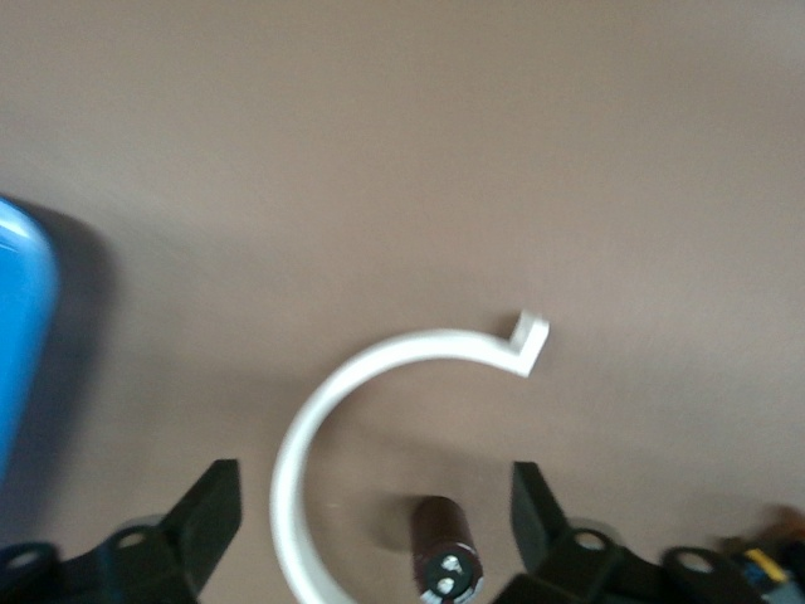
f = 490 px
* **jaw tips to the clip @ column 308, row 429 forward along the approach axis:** 5.9 centimetres.
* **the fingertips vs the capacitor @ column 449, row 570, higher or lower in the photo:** Higher.
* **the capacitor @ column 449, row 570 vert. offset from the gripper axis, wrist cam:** Down 4.8 centimetres.
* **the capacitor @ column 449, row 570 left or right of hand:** Right.
